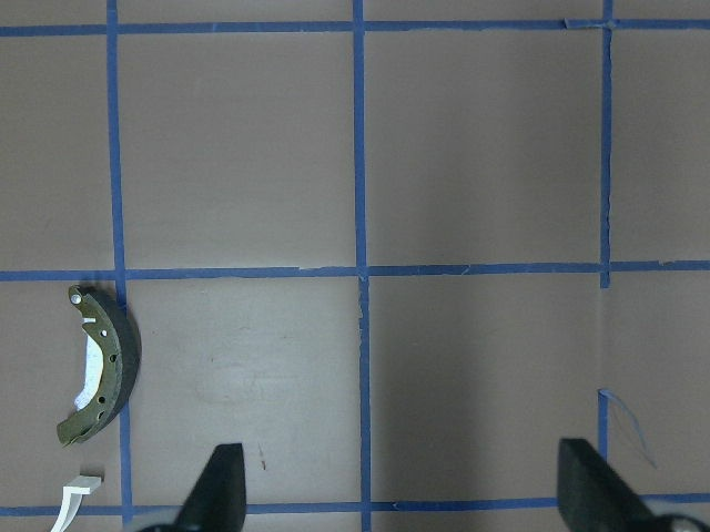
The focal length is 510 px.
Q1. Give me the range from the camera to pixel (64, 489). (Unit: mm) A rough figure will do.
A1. 493 millimetres.

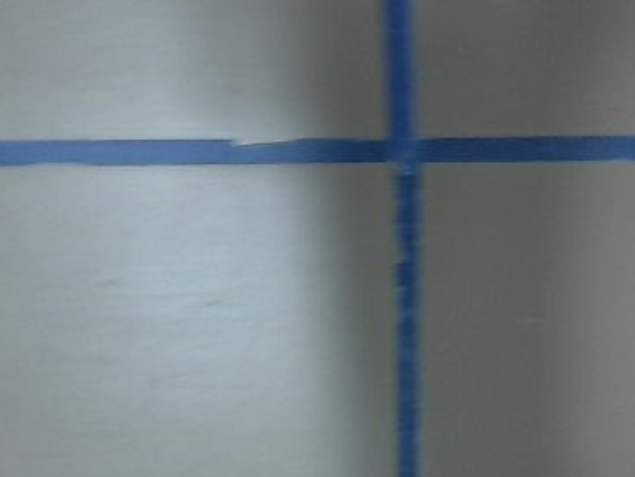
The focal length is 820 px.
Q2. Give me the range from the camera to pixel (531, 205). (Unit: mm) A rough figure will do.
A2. 323 millimetres.

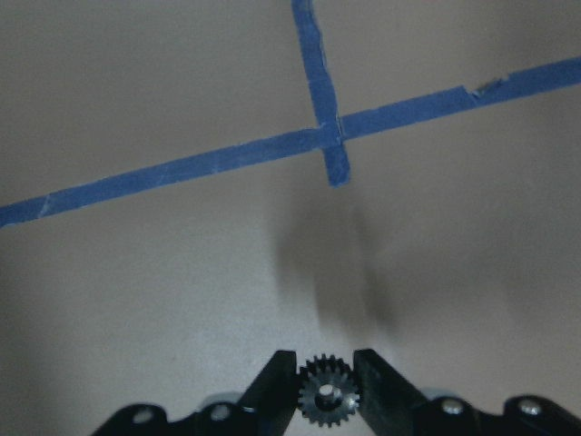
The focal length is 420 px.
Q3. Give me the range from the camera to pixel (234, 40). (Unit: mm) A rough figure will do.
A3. 180 millimetres.

